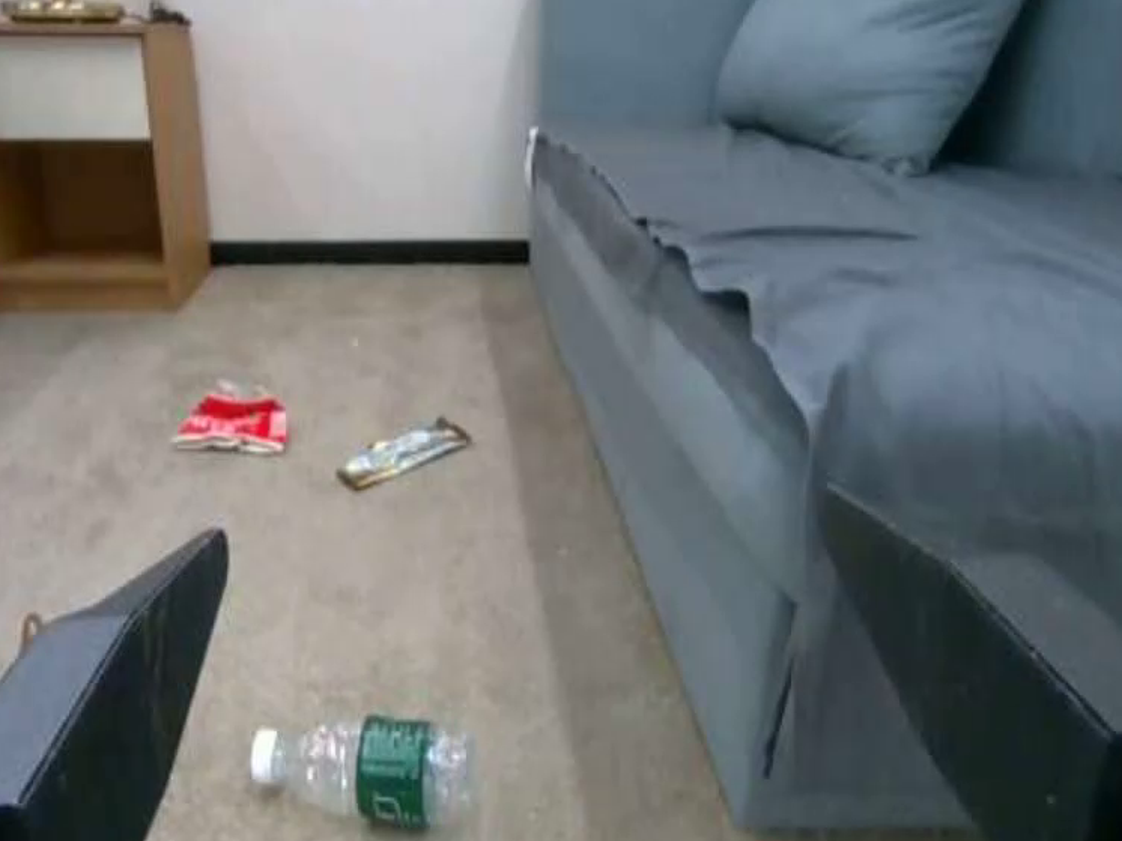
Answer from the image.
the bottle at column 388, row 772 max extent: 0.177 m.
